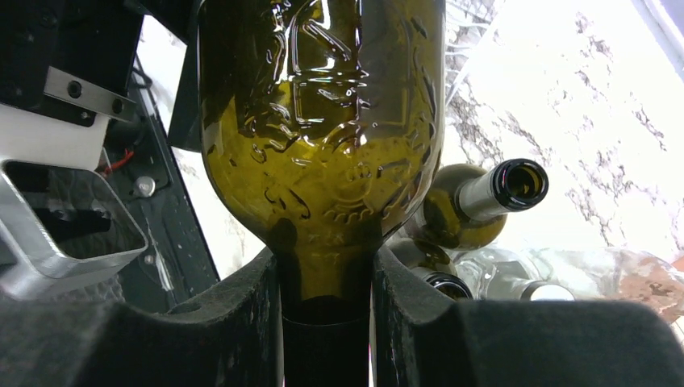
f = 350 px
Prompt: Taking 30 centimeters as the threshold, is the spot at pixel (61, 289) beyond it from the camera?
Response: no

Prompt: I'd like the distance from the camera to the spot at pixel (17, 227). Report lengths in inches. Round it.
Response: Relative to the camera, the spot at pixel (17, 227) sits at a depth of 4 inches.

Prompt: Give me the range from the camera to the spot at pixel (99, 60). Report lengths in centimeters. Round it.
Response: From where the picture was taken, the spot at pixel (99, 60) is about 14 centimeters away.

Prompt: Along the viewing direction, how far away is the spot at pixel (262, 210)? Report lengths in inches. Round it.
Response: The spot at pixel (262, 210) is at a depth of 4 inches.

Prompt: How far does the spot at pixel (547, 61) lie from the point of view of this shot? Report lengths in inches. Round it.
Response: Looking through the camera, the spot at pixel (547, 61) is about 20 inches away.

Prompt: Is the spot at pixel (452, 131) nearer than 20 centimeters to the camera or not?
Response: no

